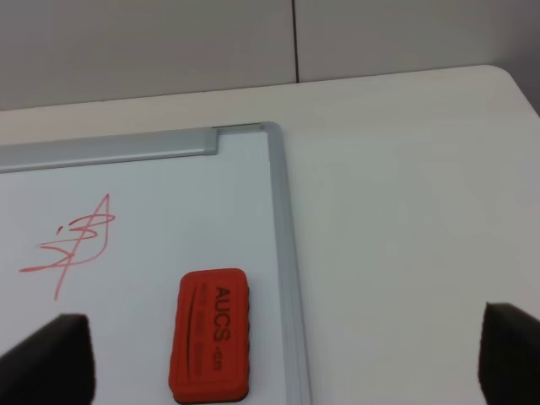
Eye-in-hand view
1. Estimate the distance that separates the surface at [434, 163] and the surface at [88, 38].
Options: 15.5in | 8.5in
15.5in
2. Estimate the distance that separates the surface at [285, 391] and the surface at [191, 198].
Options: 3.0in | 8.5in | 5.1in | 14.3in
8.5in
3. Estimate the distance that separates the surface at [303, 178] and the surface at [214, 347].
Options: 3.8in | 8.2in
8.2in
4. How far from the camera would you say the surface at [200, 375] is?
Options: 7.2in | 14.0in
14.0in
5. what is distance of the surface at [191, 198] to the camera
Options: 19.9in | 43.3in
19.9in
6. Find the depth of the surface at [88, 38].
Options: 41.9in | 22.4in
22.4in
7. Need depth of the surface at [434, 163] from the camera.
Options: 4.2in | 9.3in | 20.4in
20.4in
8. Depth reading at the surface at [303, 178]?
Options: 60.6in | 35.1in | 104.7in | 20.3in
20.3in
